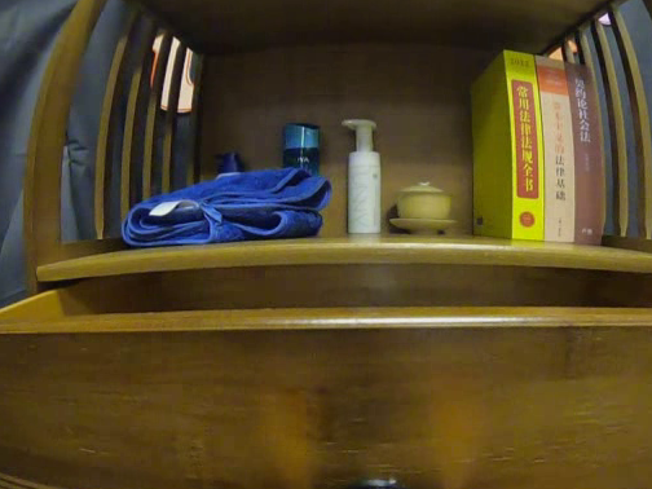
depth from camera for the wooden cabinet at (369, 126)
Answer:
23.6 inches.
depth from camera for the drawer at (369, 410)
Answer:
4.8 inches.
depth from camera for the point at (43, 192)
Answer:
12.2 inches.
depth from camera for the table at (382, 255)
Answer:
10.3 inches.
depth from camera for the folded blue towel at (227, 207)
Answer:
14.7 inches.
